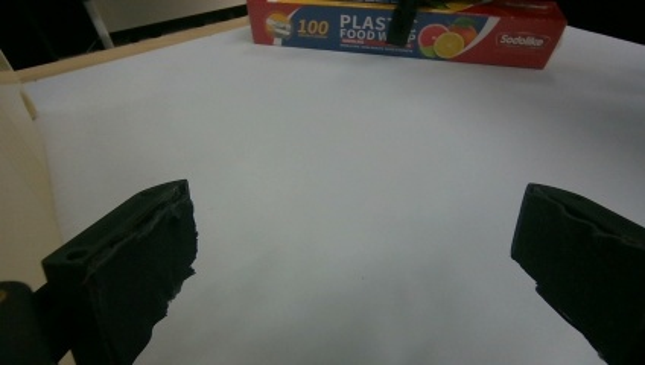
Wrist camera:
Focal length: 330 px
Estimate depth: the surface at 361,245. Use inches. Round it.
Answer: 8
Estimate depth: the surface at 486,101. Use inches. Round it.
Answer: 12
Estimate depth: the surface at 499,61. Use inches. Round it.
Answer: 14
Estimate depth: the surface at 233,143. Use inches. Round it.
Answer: 10
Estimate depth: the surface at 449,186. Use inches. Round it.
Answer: 9
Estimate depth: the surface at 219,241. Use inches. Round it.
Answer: 8
